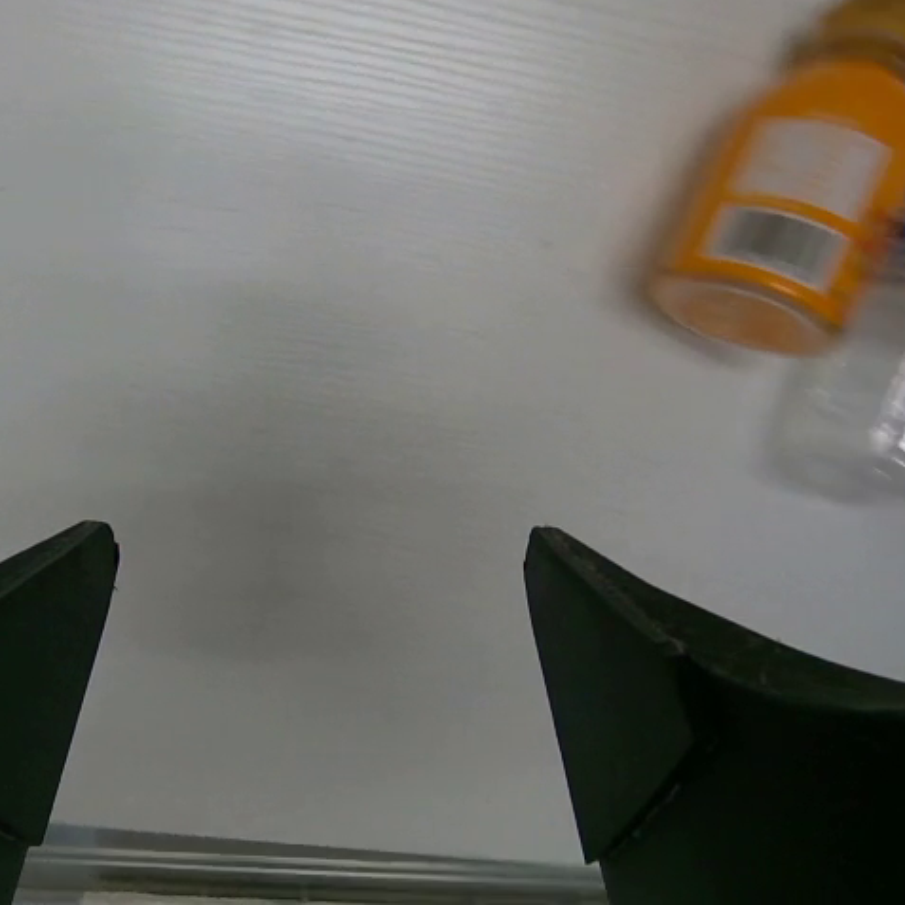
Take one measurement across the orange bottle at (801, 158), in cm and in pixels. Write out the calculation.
Actual size ≈ 5.7 cm
Opposite edges: (735, 126), (900, 208)
Size in pixels = √((900 − 735)² + (208 − 126)²) = 184 px
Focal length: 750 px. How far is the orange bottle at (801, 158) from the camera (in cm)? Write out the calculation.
Distance from the camera = focal length × actual size ÷ size in pixels = 750 × 5.7 ÷ 184 = 23.2 cm
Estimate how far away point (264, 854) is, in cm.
37.4
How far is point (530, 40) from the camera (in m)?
0.27
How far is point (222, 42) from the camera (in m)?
0.27
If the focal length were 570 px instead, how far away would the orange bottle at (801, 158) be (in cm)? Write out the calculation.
Distance from the camera = focal length × actual size ÷ size in pixels = 570 × 5.7 ÷ 184 = 17.7 cm
